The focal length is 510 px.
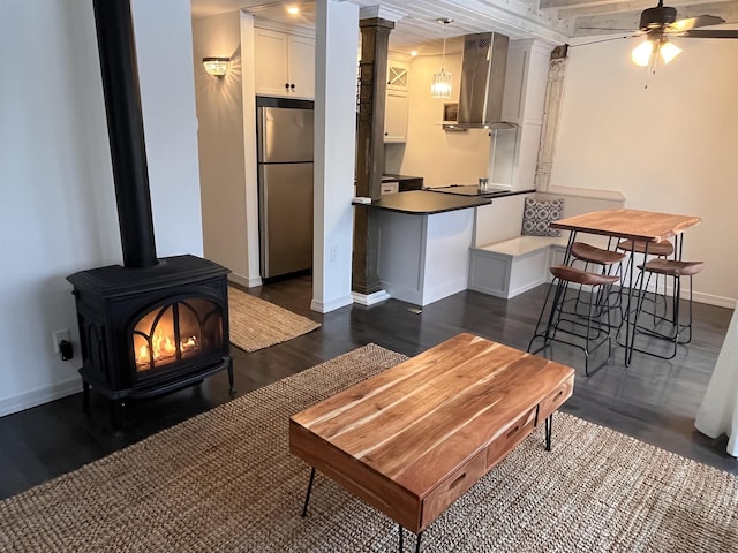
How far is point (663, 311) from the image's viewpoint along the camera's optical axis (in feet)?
15.3

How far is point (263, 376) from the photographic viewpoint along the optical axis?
315cm

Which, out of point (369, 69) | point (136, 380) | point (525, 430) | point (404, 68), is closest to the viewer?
point (525, 430)

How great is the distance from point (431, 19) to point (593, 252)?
2339 millimetres

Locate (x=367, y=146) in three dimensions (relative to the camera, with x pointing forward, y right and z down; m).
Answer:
(4.30, -0.01, -1.09)

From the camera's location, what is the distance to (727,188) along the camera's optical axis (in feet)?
15.5

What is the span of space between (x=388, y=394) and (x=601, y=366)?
6.85ft

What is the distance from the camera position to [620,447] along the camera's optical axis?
254 cm

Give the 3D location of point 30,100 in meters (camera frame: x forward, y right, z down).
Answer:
(2.45, -1.62, -0.84)

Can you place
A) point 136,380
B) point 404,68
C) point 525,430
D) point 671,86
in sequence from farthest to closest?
point 404,68 → point 671,86 → point 136,380 → point 525,430

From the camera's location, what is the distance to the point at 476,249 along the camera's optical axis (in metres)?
4.98

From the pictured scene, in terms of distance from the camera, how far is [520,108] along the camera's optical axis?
5324mm

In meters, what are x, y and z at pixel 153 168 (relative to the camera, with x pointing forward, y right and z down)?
(2.90, -1.22, -0.61)

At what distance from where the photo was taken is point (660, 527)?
6.64 feet

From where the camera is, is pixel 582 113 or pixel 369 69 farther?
pixel 582 113

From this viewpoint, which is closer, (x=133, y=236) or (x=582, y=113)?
(x=133, y=236)

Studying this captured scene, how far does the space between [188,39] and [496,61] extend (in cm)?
317

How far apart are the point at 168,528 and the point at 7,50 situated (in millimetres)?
2218

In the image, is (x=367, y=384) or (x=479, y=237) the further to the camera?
(x=479, y=237)

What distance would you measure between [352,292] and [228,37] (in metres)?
2.43

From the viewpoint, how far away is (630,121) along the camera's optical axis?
16.9 feet

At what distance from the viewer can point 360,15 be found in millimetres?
3980

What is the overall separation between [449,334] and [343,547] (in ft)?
7.37
